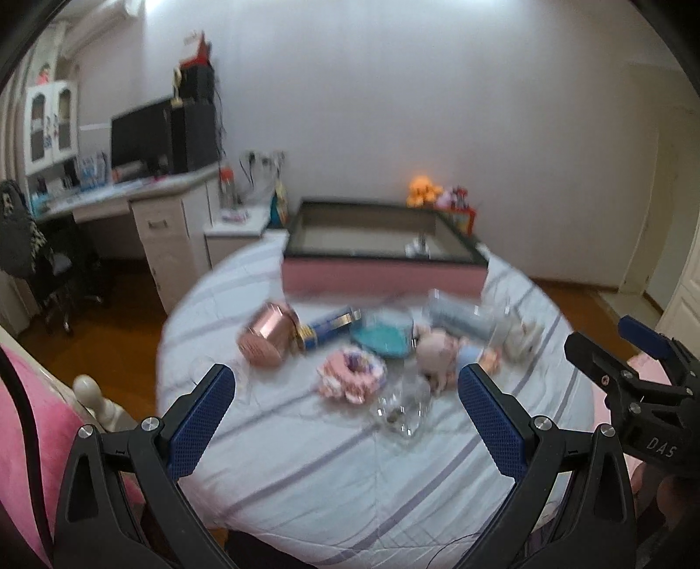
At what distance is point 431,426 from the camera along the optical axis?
0.609 feet

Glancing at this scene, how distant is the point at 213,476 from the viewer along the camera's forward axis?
0.457 ft

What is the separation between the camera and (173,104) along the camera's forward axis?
0.831 m

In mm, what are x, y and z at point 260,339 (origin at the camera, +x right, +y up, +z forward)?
(-69, -42, 213)

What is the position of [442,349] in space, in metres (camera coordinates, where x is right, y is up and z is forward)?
(0.083, -0.051, 0.211)

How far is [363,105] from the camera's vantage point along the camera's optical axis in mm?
1159

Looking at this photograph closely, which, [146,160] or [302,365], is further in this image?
[146,160]

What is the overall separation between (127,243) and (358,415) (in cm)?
223.3

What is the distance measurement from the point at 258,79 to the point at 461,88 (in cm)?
109.3

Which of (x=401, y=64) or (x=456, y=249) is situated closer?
(x=456, y=249)

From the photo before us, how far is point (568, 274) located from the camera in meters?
1.721

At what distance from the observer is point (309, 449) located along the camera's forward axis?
16.7 centimetres

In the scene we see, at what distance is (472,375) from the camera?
0.302ft

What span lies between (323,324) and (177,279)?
116.2cm

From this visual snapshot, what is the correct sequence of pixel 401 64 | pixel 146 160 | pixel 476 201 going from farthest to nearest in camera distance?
pixel 476 201 > pixel 146 160 > pixel 401 64

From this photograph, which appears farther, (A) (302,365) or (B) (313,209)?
(B) (313,209)

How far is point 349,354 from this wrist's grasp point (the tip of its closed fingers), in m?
0.094

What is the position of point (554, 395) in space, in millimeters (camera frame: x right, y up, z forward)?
(219, -110, 198)

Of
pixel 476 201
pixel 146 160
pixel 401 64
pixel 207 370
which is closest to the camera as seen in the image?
pixel 207 370

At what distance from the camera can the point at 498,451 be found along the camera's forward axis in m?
0.065

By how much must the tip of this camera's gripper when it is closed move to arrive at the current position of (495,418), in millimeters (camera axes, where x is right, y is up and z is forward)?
(50, -8, -59)

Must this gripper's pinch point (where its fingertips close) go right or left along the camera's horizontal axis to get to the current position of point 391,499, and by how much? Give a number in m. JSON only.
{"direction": "right", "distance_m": 0.032}

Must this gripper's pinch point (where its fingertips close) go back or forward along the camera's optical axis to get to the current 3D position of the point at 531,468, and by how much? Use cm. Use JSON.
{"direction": "back", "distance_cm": 8.8}

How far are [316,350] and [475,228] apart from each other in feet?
5.275

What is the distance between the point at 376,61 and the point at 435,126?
0.479m

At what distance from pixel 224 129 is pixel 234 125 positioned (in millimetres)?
64

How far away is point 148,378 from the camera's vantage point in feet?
2.992
